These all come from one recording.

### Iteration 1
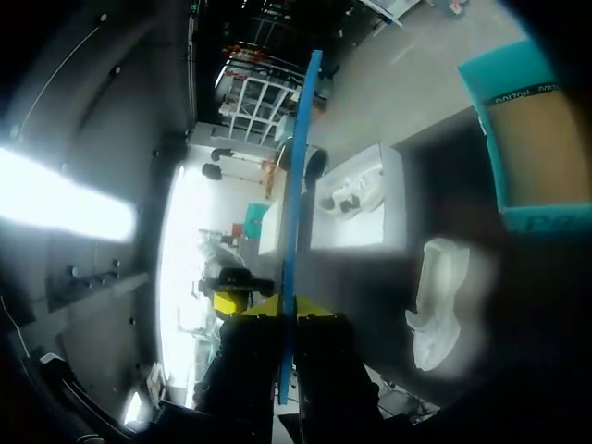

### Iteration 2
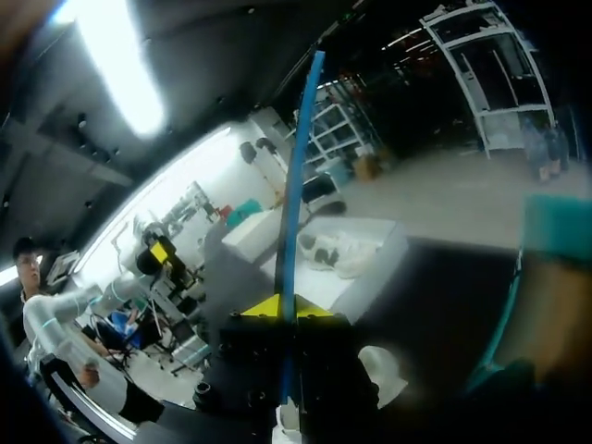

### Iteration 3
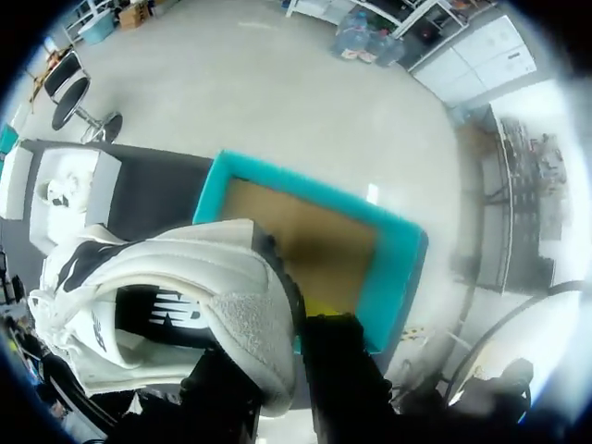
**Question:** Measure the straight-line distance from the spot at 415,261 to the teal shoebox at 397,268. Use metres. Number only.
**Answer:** 0.24

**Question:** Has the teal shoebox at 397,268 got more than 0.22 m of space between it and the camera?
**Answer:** Yes.

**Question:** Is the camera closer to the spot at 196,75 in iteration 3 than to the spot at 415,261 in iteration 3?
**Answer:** No.

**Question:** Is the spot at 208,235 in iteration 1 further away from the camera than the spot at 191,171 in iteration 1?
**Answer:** No.

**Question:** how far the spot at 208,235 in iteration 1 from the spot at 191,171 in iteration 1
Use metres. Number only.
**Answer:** 3.39

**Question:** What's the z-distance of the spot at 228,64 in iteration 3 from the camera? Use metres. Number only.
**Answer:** 1.11

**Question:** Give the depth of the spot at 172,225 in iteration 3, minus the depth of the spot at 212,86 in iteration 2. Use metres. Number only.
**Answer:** -2.68

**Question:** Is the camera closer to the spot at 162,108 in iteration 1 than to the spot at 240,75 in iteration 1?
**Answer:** No.

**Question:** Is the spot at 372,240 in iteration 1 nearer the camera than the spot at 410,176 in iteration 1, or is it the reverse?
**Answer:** spot at 410,176 in iteration 1

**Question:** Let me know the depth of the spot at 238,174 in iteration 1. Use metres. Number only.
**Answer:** 4.50

